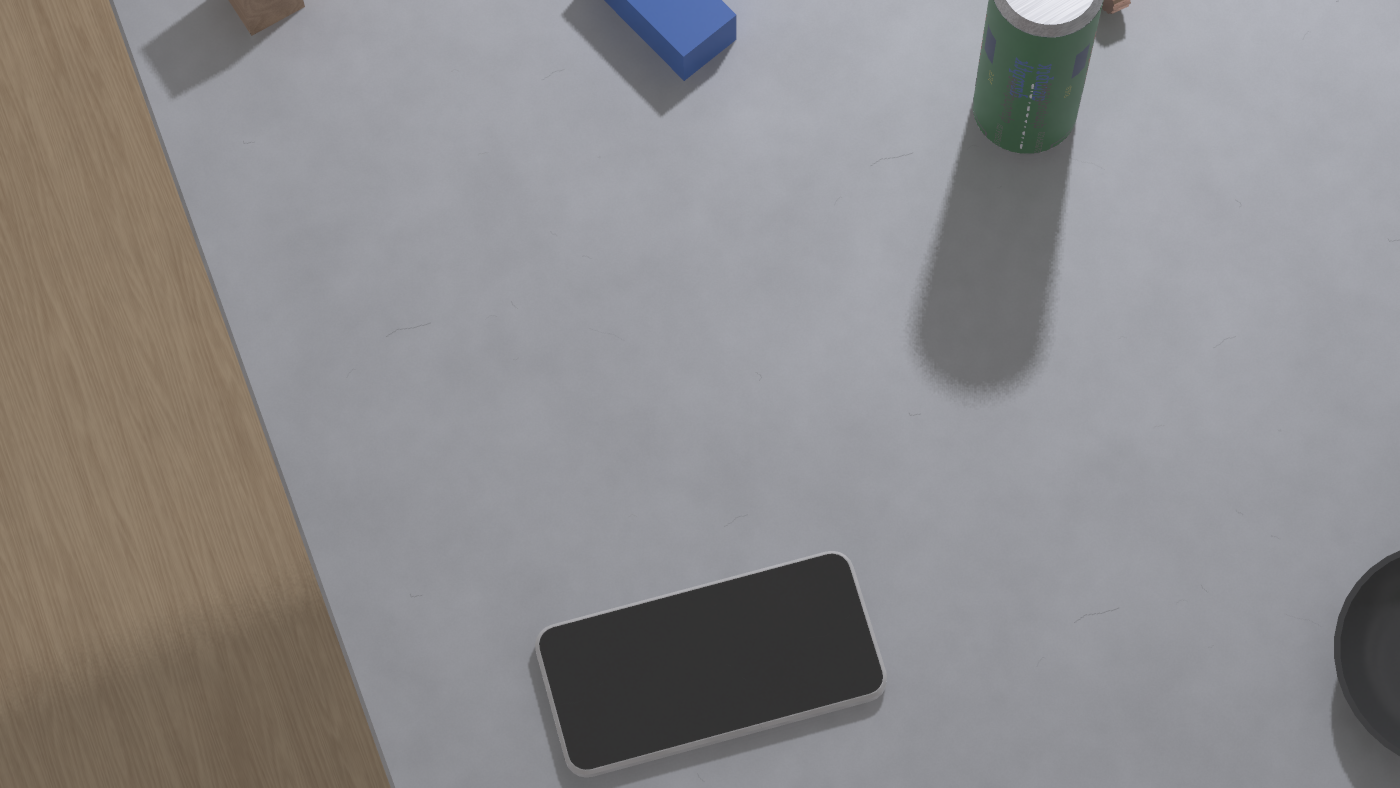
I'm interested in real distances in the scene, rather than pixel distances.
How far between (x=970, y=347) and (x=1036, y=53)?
0.507ft

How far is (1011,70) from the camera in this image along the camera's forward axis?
1560mm

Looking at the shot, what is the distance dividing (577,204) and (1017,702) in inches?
13.12

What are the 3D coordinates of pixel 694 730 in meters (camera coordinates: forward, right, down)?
(1.524, -0.003, 0.157)

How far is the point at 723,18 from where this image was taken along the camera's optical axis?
5.381ft

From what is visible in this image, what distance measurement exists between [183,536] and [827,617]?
3.113 feet

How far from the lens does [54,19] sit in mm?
2543

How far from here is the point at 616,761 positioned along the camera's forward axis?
1.518 m

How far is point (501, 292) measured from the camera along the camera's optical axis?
161.5 centimetres

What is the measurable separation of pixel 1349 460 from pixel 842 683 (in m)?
0.272

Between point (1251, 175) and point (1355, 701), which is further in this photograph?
point (1251, 175)

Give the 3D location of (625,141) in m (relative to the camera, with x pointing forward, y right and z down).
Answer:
(1.645, -0.038, -0.127)

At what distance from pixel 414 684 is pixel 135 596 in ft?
2.861

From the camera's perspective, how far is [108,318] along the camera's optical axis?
8.037 ft

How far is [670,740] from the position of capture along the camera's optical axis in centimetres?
152.2

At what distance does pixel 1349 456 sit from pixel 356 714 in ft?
3.152

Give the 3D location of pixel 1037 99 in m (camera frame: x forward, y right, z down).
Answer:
(1.579, 0.163, -0.142)

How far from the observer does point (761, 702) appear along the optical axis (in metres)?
1.528

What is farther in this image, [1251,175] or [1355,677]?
[1251,175]

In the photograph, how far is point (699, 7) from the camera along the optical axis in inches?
64.67
